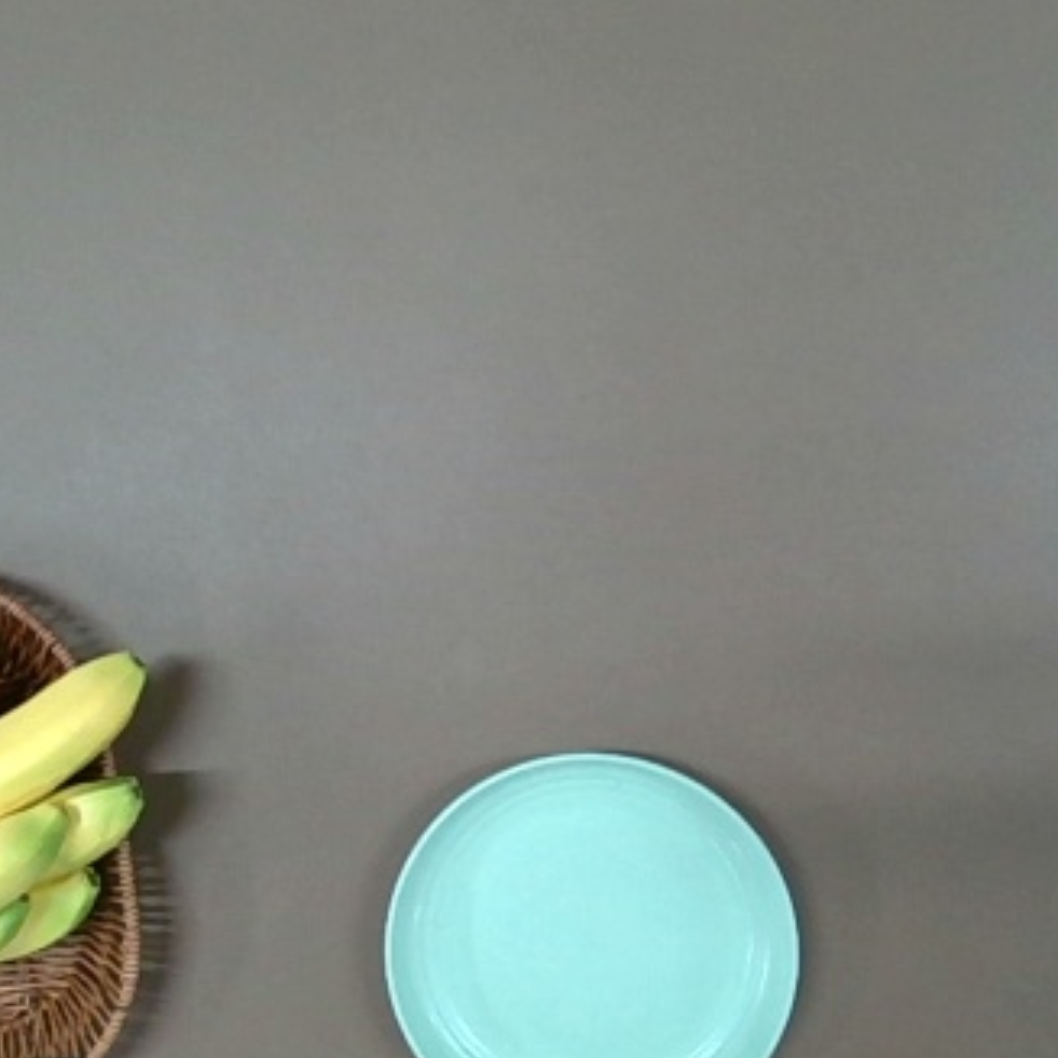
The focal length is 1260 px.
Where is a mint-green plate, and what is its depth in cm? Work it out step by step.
Position in the image: (593, 936)
Endpoints: (386, 952), (797, 952)
Apparent size = 797 − 386 = 411 px
Physical size ≈ 19.9 cm
Depth = focal length × physical size ÷ apparent size = 1260 × 19.9 ÷ 411 = 61.0 cm
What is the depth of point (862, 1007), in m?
0.62
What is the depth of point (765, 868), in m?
0.60
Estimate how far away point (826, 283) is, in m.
0.59
